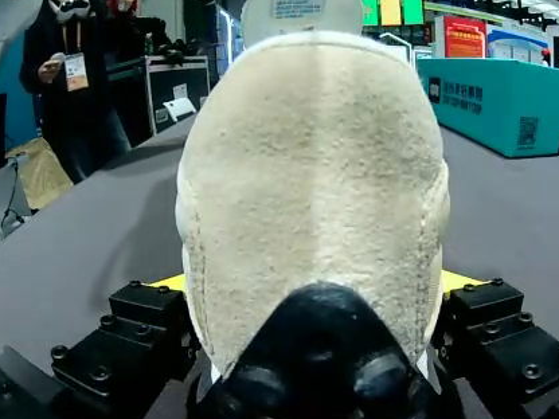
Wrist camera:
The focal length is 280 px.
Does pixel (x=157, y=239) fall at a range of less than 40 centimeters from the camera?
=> Yes
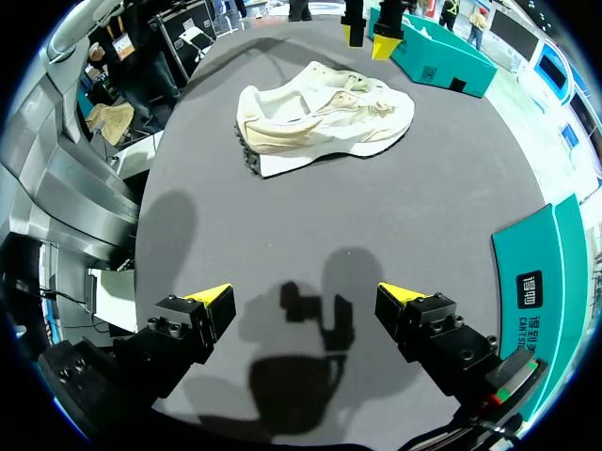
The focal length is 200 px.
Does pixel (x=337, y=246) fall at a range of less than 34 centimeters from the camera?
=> Yes
